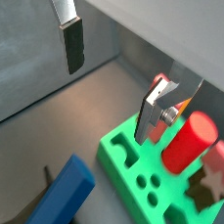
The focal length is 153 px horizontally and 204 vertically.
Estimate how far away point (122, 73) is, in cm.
54.2
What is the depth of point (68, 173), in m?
0.21
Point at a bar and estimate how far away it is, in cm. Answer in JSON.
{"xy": [60, 200], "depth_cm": 20.9}
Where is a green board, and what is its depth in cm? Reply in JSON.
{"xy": [184, 200], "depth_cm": 30.7}
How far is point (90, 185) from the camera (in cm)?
21.7
